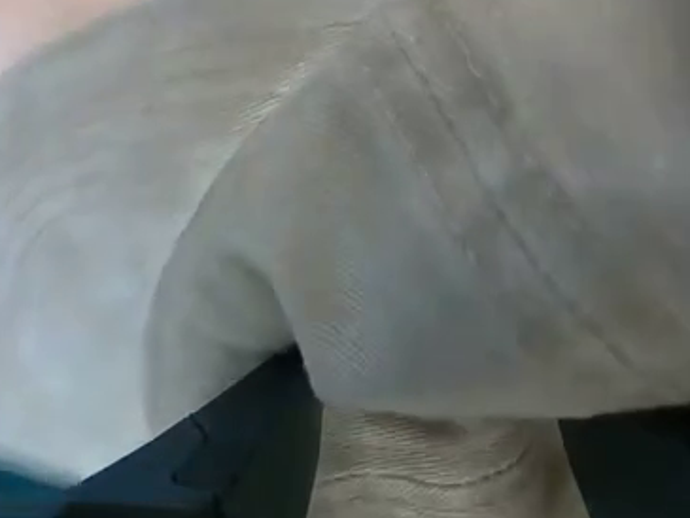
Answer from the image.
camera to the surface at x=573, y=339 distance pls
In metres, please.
I'd estimate 0.074 m.
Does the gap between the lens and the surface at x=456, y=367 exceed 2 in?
yes
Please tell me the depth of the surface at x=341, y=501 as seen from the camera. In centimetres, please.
That's 10.8 cm.
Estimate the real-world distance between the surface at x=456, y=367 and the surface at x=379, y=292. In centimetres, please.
My estimate is 1.4 cm.
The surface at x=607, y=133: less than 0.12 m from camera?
yes
